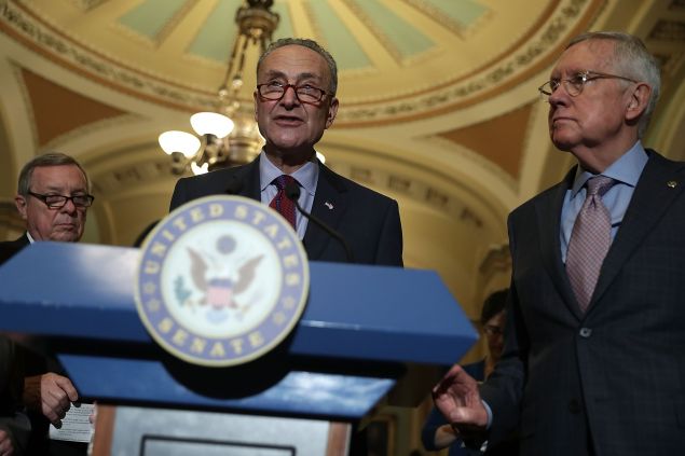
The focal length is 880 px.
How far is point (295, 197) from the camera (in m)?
1.374
